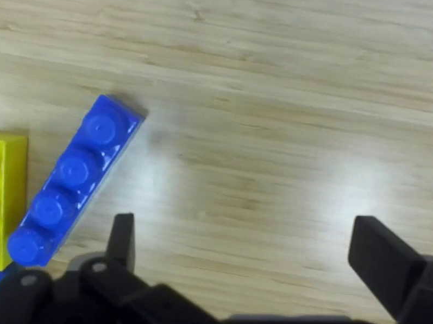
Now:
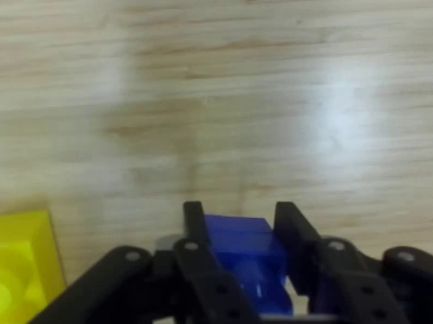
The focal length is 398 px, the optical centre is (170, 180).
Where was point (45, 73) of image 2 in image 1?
[51, 37]
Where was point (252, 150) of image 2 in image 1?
[182, 126]
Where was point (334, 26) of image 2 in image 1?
[253, 49]
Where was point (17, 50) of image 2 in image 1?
[37, 17]
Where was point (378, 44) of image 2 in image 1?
[282, 69]
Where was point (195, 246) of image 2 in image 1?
on the gripper
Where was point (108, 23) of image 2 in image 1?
[101, 14]
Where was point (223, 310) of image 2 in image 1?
on the gripper
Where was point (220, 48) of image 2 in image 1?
[172, 47]
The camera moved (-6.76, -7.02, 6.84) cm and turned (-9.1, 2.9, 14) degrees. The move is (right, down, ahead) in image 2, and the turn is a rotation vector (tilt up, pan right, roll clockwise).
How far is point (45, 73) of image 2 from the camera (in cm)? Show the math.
Same point in image 1: (51, 37)
Lens distortion: small
Without the rotation = (51, 37) rotated by (9.1, -2.9, -14) degrees = (-22, -3)
Shift in y = -3 - 73 = -76 px
Pixels from centre = -3 - 180 = -183 px
Depth = (focal length * move down - pixels from centre * move ahead) / shift = (398 * (-7.02) - (-183) * 6.84) / (-76) = (-2793.96 - (-1251.72)) / (-76) = -1542.24 / (-76) = 20.3 cm
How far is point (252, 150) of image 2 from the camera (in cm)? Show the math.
Same point in image 1: (182, 126)
Lens distortion: small
Without the rotation = (182, 126) rotated by (9.1, -2.9, -14) degrees = (140, 61)
Shift in x = 140 - 252 = -112 px
Pixels from centre = 140 - 170 = -30 px
Depth = (focal length * move right - pixels from centre * move ahead) / shift = (398 * (-6.76) - (-30) * 6.84) / (-112) = (-2690.48 - (-205.2)) / (-112) = -2485.28 / (-112) = 22.2 cm
